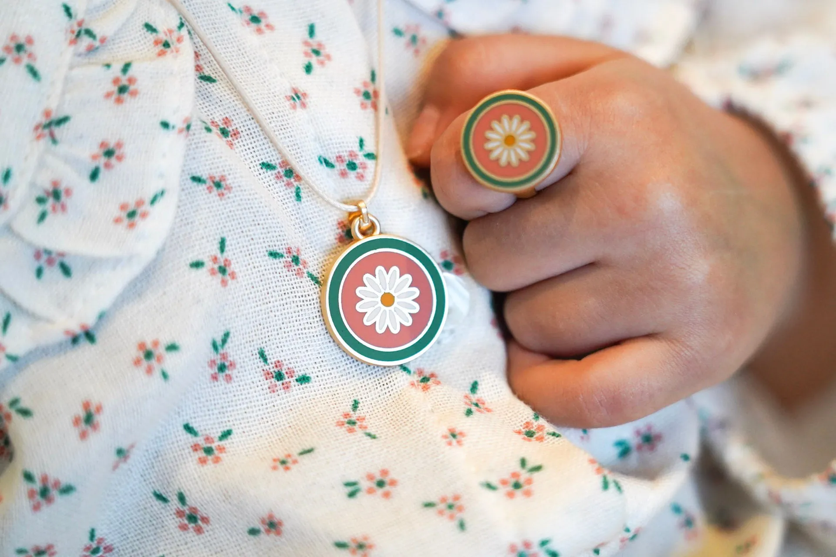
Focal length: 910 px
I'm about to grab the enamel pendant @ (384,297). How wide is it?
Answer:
about 1.7 cm
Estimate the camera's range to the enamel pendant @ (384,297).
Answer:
about 12.5 cm
